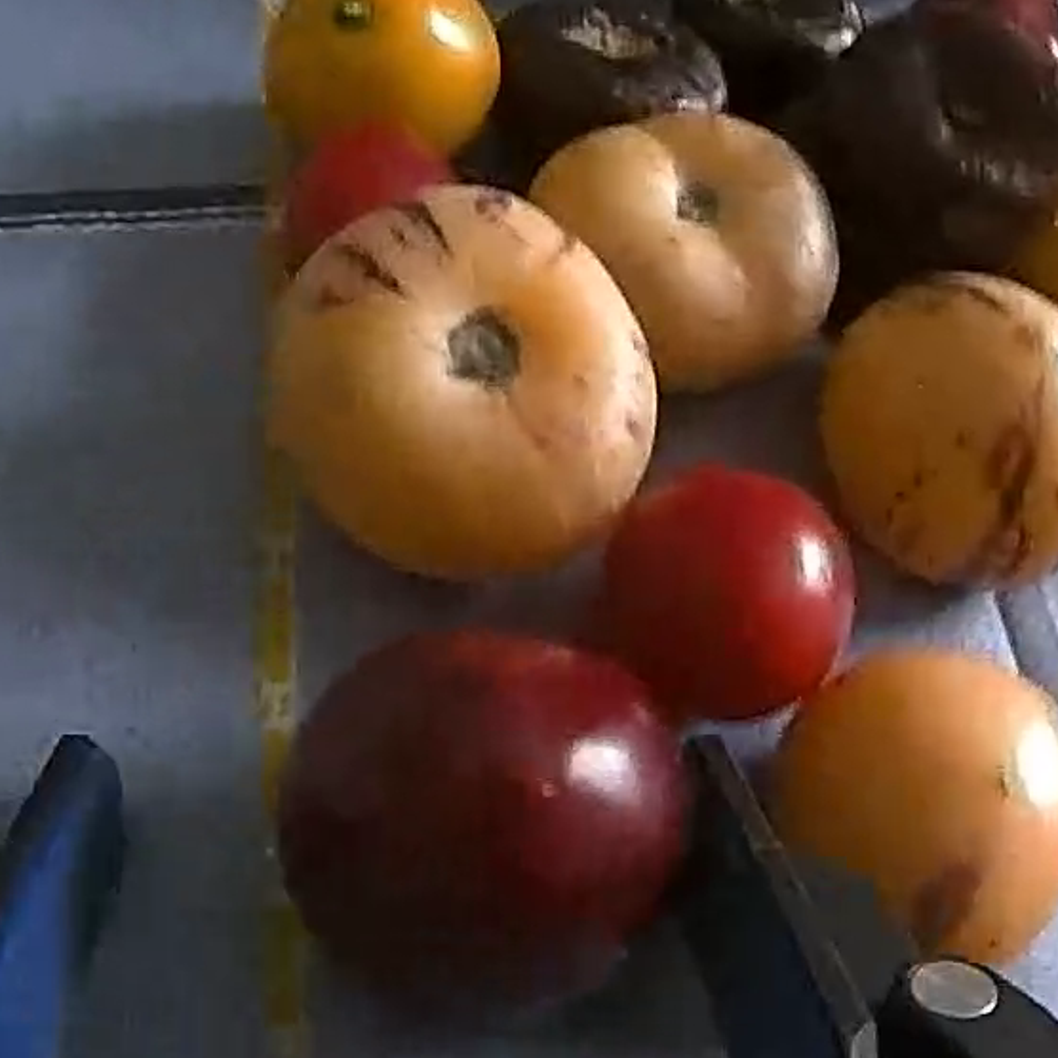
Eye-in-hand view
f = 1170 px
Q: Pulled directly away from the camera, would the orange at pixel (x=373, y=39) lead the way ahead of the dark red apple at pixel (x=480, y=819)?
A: yes
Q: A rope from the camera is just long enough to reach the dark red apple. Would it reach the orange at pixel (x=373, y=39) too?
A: no
